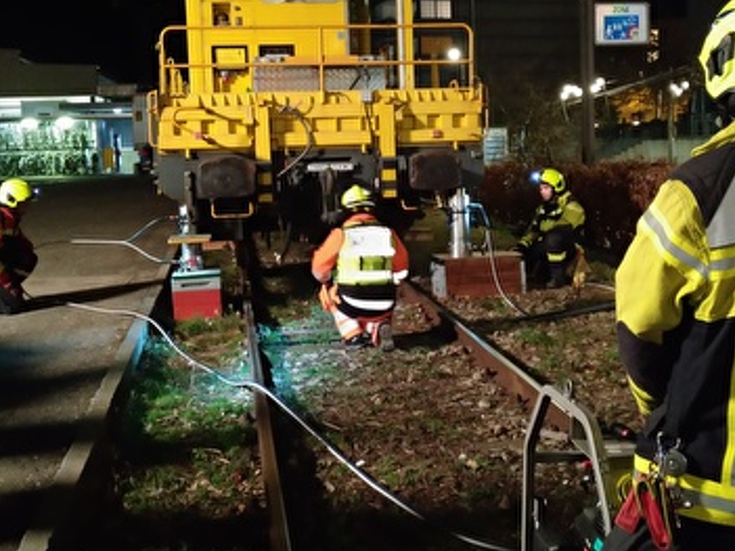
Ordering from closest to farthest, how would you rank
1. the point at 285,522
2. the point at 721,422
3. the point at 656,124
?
the point at 721,422 < the point at 285,522 < the point at 656,124

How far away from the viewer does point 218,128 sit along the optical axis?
8.79 metres

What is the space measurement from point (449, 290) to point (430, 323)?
1128 mm

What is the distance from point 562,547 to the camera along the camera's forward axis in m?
2.41

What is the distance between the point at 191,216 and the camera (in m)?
9.19

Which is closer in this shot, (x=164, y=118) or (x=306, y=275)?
(x=164, y=118)

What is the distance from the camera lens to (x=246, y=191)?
28.6ft

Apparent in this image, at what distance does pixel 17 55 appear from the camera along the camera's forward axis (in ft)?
137

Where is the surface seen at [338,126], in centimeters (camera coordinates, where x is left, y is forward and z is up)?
(30, 918, 153)

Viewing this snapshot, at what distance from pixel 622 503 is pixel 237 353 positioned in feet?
20.6

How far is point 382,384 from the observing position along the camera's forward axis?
23.8ft

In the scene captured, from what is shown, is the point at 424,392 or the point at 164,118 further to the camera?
the point at 164,118

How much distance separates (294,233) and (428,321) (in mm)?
2320

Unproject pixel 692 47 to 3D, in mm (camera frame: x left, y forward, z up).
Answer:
(-18068, 49031, 12706)

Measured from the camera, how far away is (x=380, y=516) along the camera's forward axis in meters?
4.87

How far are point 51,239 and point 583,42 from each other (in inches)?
382

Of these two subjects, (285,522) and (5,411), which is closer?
(285,522)

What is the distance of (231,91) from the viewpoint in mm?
9829

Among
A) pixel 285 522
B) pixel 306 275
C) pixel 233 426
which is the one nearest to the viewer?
pixel 285 522

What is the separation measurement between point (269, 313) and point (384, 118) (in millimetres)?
2684

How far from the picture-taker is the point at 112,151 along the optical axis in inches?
1382

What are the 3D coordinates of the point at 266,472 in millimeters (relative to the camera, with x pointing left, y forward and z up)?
(557, 5067, -1089)

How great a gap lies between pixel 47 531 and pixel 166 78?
5.99 metres
